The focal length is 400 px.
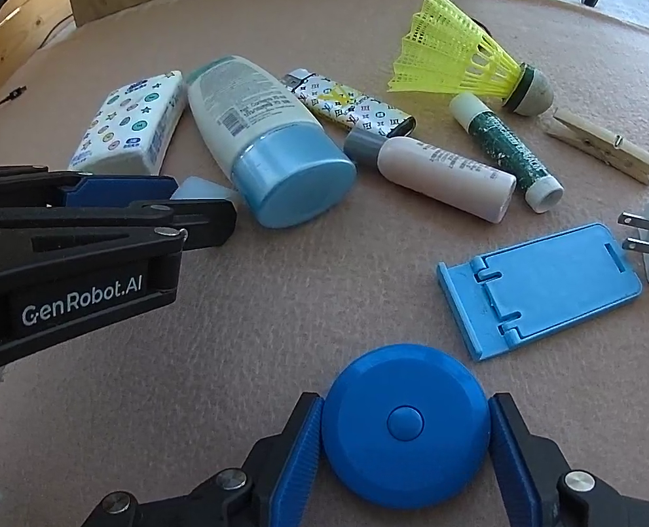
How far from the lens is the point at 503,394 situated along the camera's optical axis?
10.5 centimetres

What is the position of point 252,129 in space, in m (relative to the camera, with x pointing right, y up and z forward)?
(-0.031, 0.055, 0.159)

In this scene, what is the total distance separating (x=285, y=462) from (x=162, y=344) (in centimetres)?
8.7

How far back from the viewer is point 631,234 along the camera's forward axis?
5.40 inches

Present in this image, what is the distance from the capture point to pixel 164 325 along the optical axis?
15.3cm

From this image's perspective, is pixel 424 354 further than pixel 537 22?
No

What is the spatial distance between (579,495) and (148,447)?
0.14 meters

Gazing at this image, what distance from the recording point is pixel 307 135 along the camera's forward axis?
155mm

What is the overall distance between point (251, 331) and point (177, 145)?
0.413 ft

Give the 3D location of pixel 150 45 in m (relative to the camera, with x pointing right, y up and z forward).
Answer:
(-0.169, 0.201, 0.312)

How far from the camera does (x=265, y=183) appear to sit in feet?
0.48

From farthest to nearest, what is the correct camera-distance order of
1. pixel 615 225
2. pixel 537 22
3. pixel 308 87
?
1. pixel 537 22
2. pixel 308 87
3. pixel 615 225

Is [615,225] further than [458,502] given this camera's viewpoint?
Yes

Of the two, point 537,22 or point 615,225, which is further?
point 537,22

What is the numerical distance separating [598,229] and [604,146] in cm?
5.1

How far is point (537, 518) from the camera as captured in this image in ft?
0.19

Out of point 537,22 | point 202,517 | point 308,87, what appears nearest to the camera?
point 202,517

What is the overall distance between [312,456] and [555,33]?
30.9cm

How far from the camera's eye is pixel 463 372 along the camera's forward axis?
0.357ft

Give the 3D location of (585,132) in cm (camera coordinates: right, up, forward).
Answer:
(12.0, 6.6, 15.6)

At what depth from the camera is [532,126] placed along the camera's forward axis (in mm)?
177

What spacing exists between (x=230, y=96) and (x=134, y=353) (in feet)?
0.40

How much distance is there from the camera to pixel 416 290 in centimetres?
14.2
